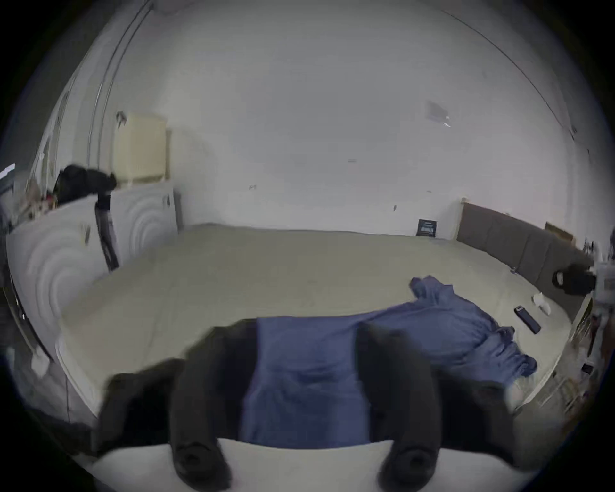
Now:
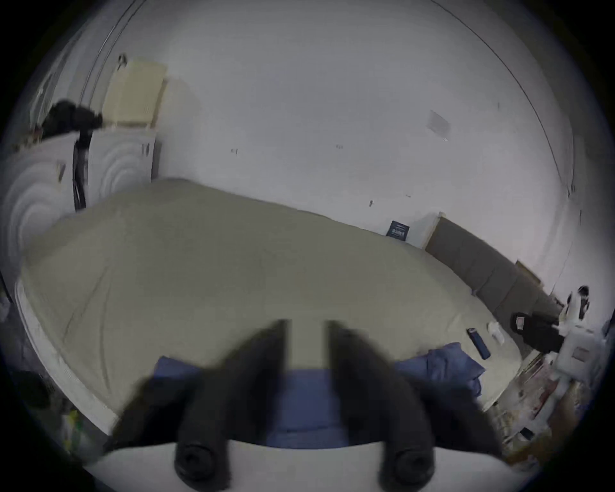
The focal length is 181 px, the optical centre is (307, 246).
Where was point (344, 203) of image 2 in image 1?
[369, 214]
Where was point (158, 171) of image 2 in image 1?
[182, 221]
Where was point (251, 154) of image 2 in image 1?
[269, 188]
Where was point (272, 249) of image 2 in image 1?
[312, 276]
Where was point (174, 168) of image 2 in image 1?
[198, 215]
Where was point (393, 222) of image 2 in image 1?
[420, 221]
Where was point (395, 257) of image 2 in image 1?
[430, 256]
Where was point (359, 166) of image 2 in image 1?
[374, 175]
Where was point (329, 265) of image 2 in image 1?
[369, 280]
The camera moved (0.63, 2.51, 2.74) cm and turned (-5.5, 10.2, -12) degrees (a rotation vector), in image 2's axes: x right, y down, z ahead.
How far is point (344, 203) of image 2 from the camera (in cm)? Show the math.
In image 1: (369, 214)
Lens distortion: small
Corrected for the turn = (369, 214) rotated by (5.5, -10.2, 12) degrees = (343, 208)
Disparity in y = 208 - 203 = 5 px, too small to triangulate
Depth by eye ~ 120.5 cm
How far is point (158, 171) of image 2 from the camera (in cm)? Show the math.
In image 1: (182, 221)
Lens distortion: too large to triangulate
Depth by eye ~ 101.0 cm
